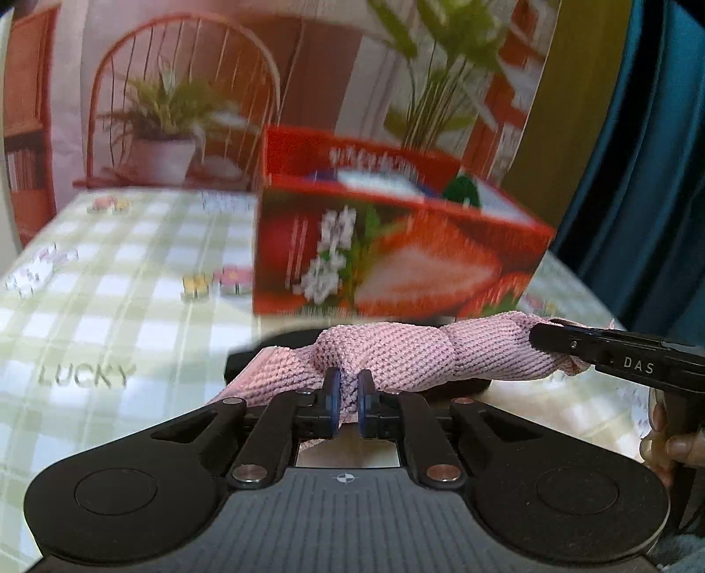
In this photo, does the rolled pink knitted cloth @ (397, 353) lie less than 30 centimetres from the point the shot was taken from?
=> yep
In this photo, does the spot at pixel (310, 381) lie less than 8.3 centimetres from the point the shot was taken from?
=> nope
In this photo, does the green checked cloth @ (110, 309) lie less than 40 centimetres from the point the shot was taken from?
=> yep
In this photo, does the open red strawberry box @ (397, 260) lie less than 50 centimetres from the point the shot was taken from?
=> yep
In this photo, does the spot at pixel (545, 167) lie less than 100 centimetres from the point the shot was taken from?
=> yep
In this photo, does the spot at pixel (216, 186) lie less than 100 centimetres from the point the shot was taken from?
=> yep
